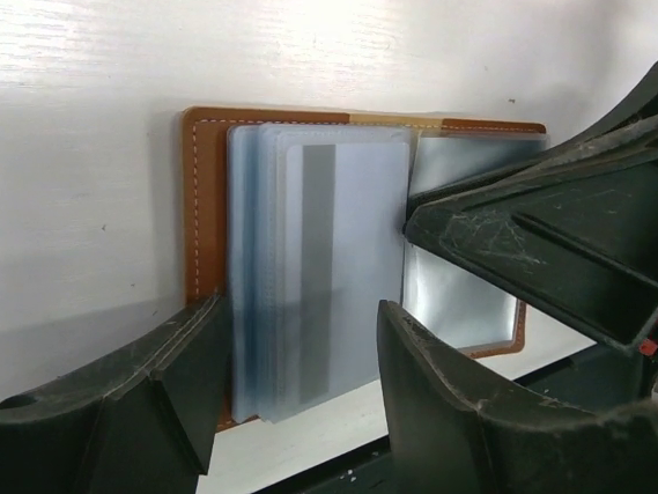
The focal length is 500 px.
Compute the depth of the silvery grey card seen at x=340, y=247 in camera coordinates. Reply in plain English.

The silvery grey card seen at x=340, y=247 sits about 0.166 m away.

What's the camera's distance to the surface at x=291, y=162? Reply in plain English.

The camera is 0.148 m from the surface at x=291, y=162.

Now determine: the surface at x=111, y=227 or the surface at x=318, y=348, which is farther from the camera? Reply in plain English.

It's the surface at x=318, y=348.

